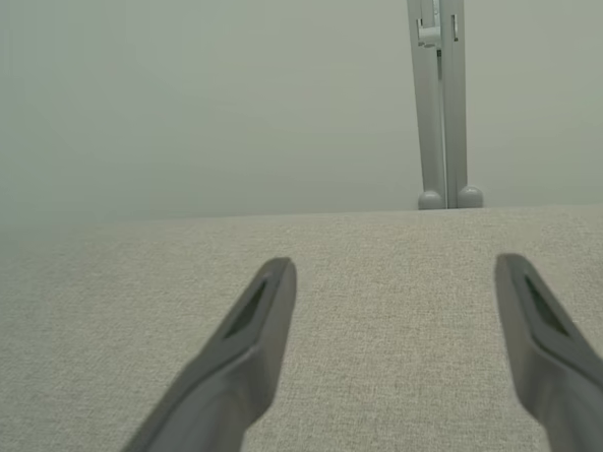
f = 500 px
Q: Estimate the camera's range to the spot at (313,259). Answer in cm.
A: 42.9 cm
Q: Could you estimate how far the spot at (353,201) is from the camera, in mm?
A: 845 mm
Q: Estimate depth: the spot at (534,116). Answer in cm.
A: 70.2 cm
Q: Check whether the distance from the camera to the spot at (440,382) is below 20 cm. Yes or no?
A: no
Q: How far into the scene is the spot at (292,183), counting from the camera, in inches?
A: 33.9 in
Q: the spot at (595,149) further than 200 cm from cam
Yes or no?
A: no
